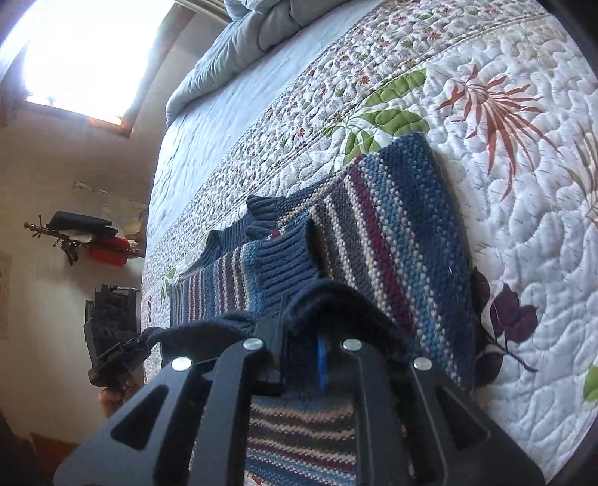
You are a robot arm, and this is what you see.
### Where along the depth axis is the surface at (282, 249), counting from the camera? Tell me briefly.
Close to 20.3 centimetres.

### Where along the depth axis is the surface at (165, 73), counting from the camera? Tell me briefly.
Close to 116.9 centimetres.

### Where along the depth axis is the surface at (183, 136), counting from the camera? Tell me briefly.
Close to 85.8 centimetres.

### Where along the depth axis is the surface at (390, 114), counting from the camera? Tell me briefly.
Close to 16.8 centimetres.

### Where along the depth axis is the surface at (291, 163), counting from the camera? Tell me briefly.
Close to 26.3 centimetres.

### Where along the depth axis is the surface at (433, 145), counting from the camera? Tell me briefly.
Close to 13.7 centimetres.

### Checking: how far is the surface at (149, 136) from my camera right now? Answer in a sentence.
I'd estimate 165.6 centimetres.

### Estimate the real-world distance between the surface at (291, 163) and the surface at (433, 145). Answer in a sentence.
My estimate is 16.8 centimetres.

